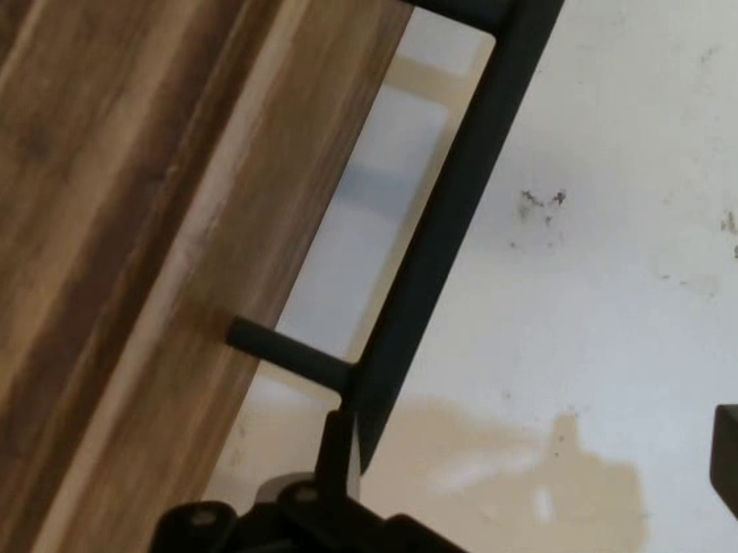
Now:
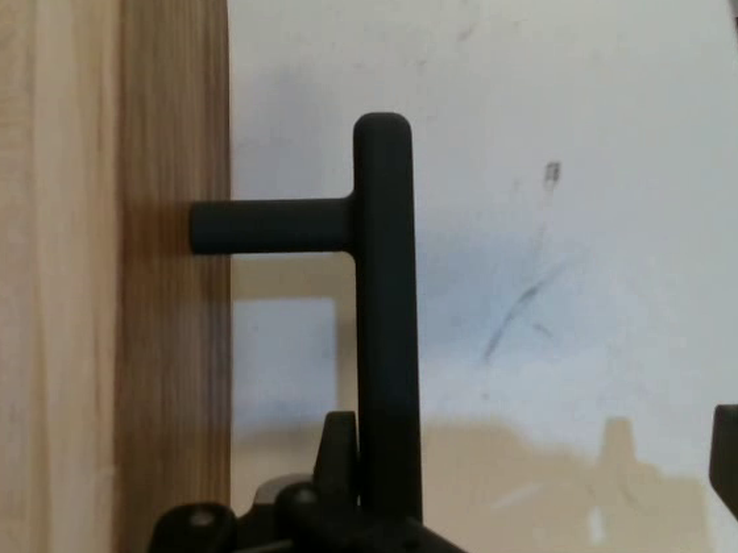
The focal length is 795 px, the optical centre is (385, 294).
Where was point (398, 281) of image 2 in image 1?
moved
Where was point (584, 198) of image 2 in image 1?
out of view
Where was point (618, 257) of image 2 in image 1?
out of view
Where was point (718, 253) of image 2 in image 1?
out of view
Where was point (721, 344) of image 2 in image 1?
out of view
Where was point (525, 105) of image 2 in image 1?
out of view
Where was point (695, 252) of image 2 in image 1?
out of view
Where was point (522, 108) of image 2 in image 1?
out of view
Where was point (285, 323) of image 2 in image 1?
out of view
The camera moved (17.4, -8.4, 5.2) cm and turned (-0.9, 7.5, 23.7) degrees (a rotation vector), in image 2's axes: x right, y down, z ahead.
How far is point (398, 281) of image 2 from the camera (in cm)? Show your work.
Match in image 1: it moved, so can't triangulate
Depth ≈ 17.4 cm
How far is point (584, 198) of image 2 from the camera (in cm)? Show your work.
Match in image 1: out of view, so can't triangulate
Depth ≈ 26.5 cm
